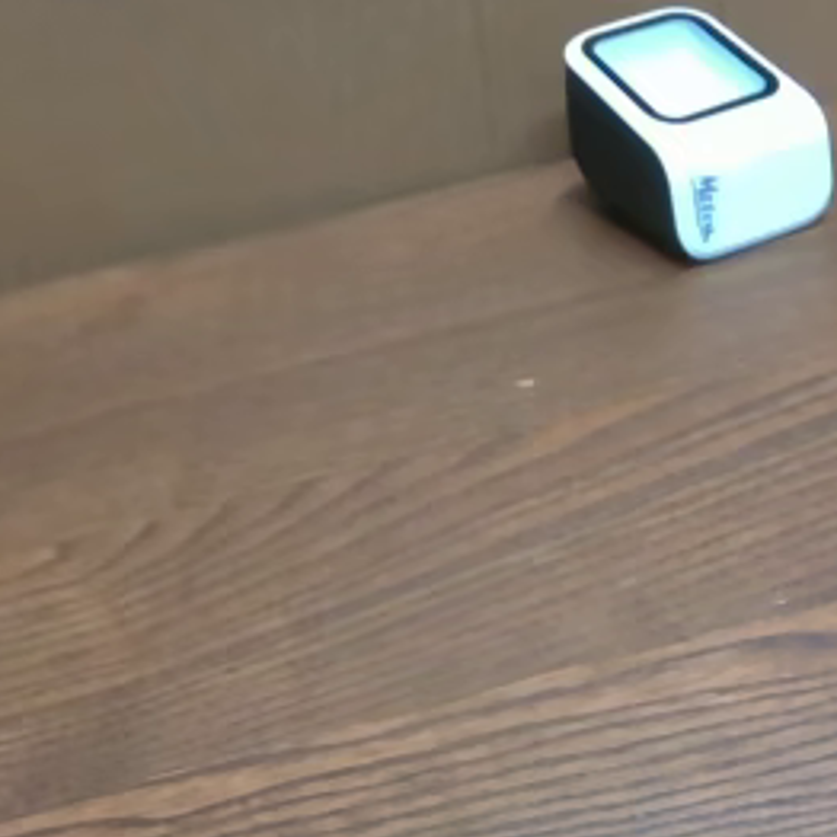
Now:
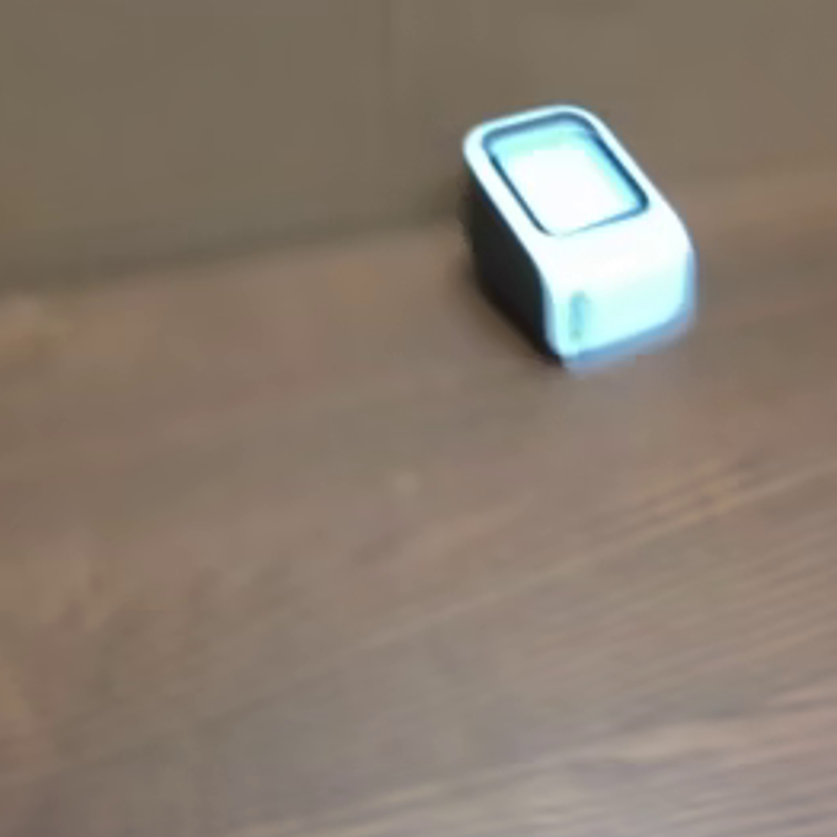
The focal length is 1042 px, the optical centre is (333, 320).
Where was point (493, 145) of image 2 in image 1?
[595, 48]
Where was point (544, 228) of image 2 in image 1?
[660, 115]
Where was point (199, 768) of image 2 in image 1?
[295, 666]
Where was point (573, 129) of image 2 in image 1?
[684, 26]
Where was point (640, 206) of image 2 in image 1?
[767, 87]
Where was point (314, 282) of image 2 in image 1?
[416, 226]
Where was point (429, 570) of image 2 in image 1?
[557, 461]
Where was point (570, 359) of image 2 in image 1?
[705, 261]
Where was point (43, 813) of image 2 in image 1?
[116, 719]
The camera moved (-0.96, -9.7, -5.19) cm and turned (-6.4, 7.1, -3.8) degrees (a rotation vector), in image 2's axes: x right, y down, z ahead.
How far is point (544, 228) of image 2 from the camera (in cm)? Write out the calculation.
In image 1: (660, 115)
Lens distortion: small
With the camera's turn undone = (660, 115) rotated by (6.4, -7.1, 3.8) degrees = (546, 17)
Parallax in y = 17 - 228 = -211 px
Pixels from centre = 17 - 320 = -303 px
Depth = (focal length · move down - pixels from centre · move ahead) / parallax = (1042 · (-9.7) - (-303) · (-5.19)) / (-211) = (-10107.4 - 1572.57) / (-211) = -11679.97 / (-211) = 55.4 cm
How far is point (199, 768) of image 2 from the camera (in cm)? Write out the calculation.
In image 1: (295, 666)
Lens distortion: small
With the camera's turn undone = (295, 666) rotated by (6.4, -7.1, 3.8) degrees = (149, 537)
Parallax in y = 537 - 768 = -231 px
Pixels from centre = 537 - 320 = 217 px
Depth = (focal length · move down - pixels from centre · move ahead) / parallax = (1042 · (-9.7) - 217 · (-5.19)) / (-231) = (-10107.4 - (-1126.23)) / (-231) = -8981.17 / (-231) = 38.9 cm
